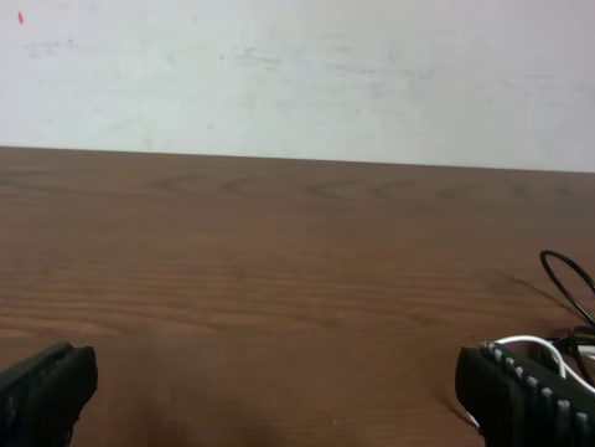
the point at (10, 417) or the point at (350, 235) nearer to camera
The point at (10, 417) is in front.
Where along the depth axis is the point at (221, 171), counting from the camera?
Close to 54.5 cm.
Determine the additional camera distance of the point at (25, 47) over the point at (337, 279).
7.8 cm, approximately.
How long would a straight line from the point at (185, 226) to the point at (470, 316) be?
Straight line: 29.2 cm.
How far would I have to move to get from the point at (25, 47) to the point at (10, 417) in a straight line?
54.2 cm
